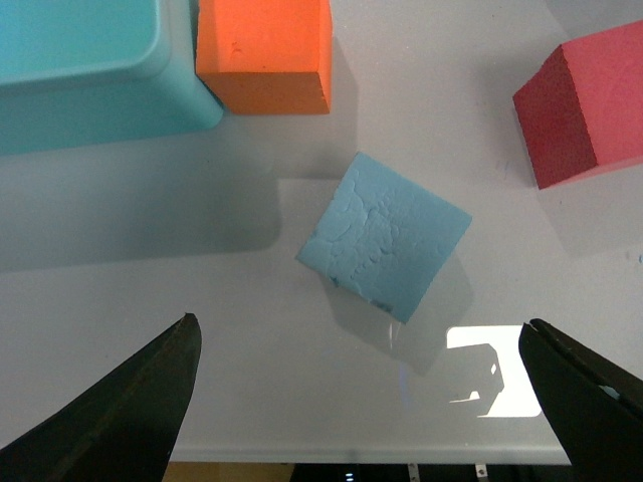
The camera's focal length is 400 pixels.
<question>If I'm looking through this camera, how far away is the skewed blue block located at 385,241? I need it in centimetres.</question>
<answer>18.3 cm</answer>
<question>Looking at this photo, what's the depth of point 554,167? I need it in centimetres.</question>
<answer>21.3 cm</answer>
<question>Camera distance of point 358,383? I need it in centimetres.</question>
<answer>24.5 cm</answer>
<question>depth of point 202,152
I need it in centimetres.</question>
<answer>26.0 cm</answer>
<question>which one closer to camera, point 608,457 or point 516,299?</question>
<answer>Point 608,457</answer>
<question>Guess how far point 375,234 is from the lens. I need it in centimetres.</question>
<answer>18.4 cm</answer>
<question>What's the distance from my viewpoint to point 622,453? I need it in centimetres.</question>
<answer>7.2 cm</answer>
